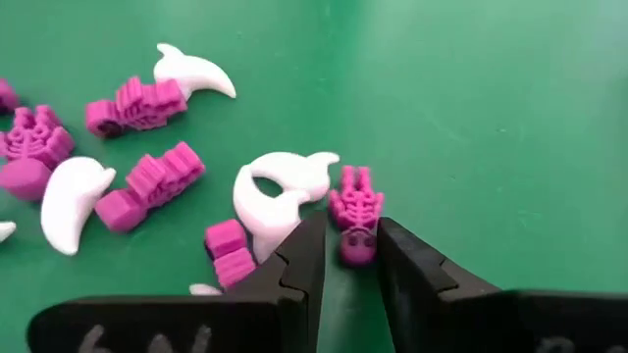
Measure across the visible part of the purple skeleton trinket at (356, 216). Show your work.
True size: about 3.5 cm
Opposite edges: (356, 168), (356, 265)
Size in the image = 265 - 168 = 97 px
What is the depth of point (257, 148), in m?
0.118
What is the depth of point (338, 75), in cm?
14.1
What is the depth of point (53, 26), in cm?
13.5
